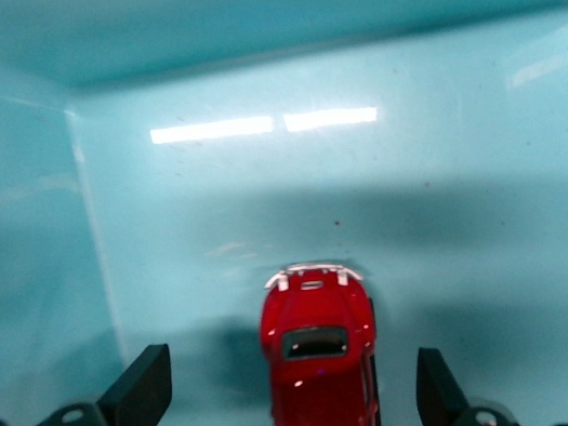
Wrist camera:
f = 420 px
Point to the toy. (320, 360)
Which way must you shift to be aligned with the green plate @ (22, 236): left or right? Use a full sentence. I can't answer that: there isn't a green plate in the photo.
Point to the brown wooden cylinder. This image doesn't seem to have a brown wooden cylinder in it.
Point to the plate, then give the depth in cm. I can't see the plate here.
